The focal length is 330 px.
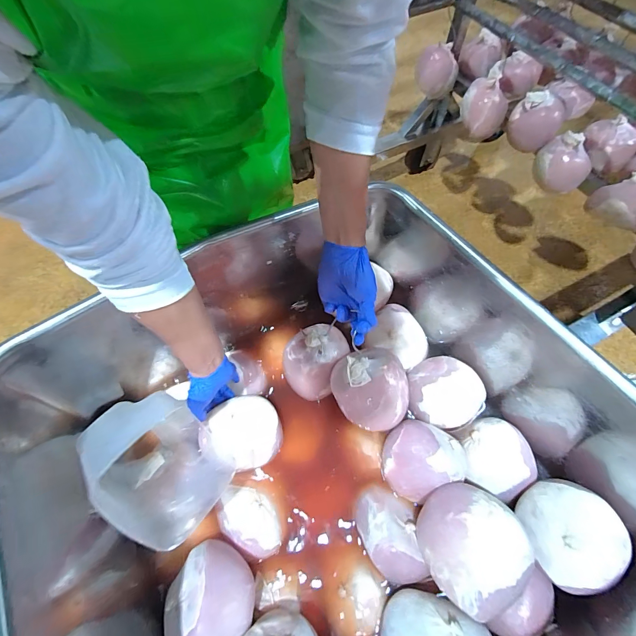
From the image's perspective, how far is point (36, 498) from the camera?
1.260 ft

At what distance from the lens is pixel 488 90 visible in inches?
36.44

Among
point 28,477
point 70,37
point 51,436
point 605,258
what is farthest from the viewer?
point 605,258

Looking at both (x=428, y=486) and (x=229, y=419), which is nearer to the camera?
(x=428, y=486)

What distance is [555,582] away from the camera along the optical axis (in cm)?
44.9

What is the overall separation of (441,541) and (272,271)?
0.56 m

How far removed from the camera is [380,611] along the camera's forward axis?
486 mm

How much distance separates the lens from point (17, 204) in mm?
210

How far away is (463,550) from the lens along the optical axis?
41.7cm

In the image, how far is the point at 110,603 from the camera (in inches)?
17.93

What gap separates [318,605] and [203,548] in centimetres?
19.4

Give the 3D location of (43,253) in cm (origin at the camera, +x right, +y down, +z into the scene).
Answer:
(-102.3, -24.2, 123.0)

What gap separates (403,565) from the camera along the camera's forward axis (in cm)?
48.4

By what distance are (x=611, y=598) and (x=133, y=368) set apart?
838 millimetres

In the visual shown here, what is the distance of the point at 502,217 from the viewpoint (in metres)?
1.32

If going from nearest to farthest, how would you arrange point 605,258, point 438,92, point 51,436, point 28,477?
point 28,477 < point 51,436 < point 438,92 < point 605,258

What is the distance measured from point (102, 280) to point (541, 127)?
1075mm

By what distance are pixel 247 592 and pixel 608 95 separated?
1.17 m

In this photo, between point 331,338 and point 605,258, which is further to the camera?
point 605,258

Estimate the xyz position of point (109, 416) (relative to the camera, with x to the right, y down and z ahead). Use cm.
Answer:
(-30.7, 14.6, 48.5)

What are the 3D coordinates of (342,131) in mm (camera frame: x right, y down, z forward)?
(25, -193, 342)

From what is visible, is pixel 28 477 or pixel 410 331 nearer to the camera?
pixel 28 477

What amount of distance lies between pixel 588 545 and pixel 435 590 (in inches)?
8.55
